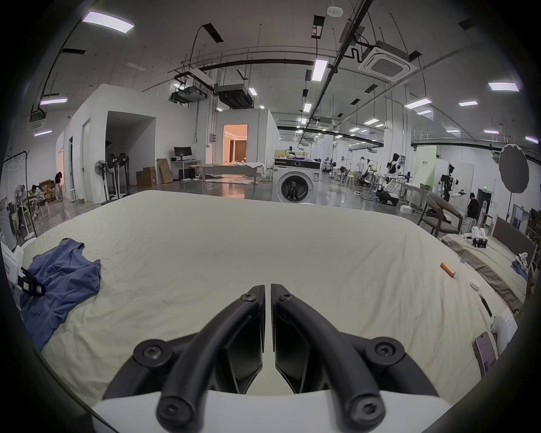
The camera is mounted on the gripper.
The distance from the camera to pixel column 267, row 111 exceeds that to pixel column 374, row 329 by 5.75 m.
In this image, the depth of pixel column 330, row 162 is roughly 7.24 m.
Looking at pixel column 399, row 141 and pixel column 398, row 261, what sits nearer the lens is pixel column 398, row 261.
